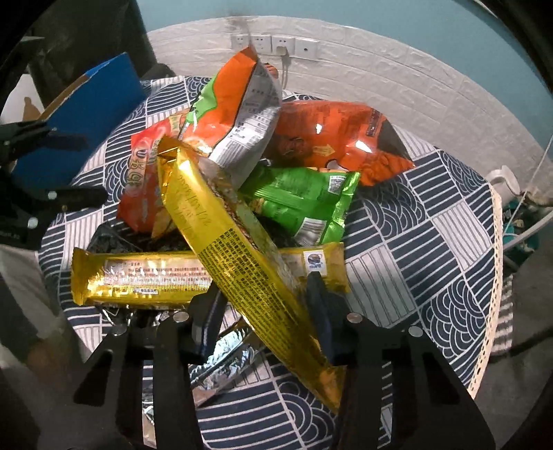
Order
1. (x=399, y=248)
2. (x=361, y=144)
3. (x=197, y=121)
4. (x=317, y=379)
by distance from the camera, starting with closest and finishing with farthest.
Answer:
(x=317, y=379), (x=197, y=121), (x=361, y=144), (x=399, y=248)

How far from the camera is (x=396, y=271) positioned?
17.4 centimetres

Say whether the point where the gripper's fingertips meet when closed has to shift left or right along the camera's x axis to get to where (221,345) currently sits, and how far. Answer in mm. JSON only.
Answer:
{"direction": "left", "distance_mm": 33}

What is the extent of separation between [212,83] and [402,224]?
21.5cm

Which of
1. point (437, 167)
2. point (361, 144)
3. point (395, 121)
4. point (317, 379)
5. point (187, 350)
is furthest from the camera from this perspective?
point (395, 121)

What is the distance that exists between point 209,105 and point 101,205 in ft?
0.357

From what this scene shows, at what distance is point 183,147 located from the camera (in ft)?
0.324

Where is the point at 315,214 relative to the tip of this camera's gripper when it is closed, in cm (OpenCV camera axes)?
(3.6, -4.4, 3.5)

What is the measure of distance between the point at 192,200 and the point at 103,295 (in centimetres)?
9.2

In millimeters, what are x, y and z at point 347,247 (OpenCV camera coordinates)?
(76, 22, 192)

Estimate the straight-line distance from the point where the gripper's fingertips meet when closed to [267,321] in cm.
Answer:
4.0

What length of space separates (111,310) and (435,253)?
0.309 meters

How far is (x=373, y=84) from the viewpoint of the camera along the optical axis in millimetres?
547

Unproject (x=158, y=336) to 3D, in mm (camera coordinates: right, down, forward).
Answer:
(-39, 40, 62)

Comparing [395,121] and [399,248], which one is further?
[395,121]

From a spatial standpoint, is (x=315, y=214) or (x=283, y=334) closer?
(x=283, y=334)

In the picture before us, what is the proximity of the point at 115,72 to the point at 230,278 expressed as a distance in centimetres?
39.2

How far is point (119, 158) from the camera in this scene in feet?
0.796

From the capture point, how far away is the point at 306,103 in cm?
16.5

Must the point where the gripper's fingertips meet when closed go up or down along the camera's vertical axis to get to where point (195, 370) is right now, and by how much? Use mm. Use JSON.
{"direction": "down", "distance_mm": 64}

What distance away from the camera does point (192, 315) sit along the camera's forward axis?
0.249ft

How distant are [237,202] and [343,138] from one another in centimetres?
11.3

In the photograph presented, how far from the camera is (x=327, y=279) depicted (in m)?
0.147

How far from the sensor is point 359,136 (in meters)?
0.160

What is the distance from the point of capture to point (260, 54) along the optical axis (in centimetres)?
62.1

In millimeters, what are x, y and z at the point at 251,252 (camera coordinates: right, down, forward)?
(-7, 12, 91)

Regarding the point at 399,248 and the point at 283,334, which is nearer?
the point at 283,334
